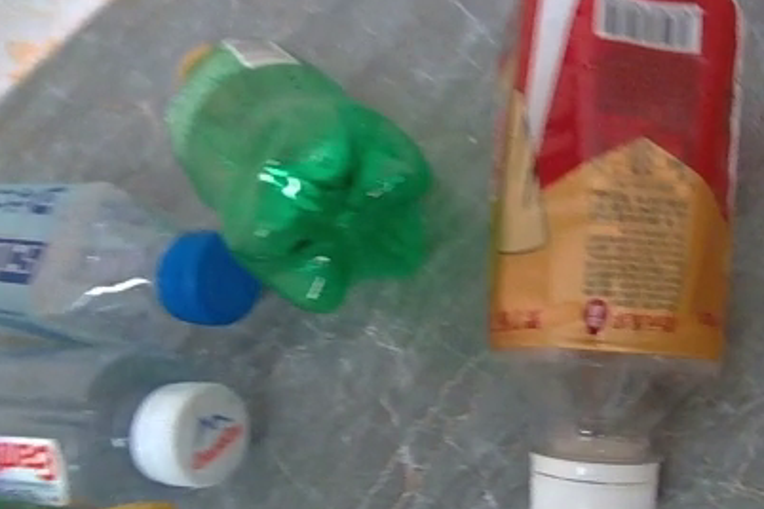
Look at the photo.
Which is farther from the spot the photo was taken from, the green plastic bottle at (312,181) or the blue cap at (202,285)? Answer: The blue cap.
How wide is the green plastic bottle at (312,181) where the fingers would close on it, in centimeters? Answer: 5.4 cm.
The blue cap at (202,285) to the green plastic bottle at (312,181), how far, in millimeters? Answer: 71 mm.
